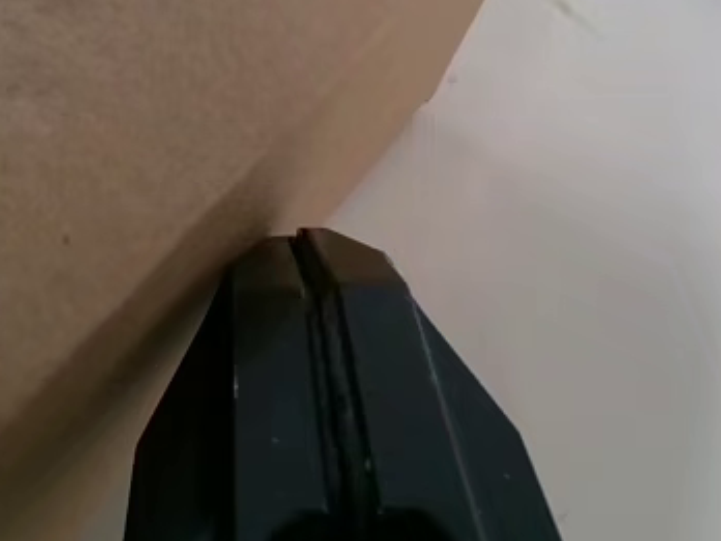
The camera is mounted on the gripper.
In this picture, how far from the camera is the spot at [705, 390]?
18.1cm.
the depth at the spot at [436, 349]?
7.0cm.
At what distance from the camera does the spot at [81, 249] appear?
6.2cm.
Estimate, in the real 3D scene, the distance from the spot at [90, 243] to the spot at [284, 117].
2.6cm.
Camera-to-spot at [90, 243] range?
6.3cm.
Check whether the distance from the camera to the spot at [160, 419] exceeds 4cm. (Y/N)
Y.
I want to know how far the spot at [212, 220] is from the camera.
7.1cm.
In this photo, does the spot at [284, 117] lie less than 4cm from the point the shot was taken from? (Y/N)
N.
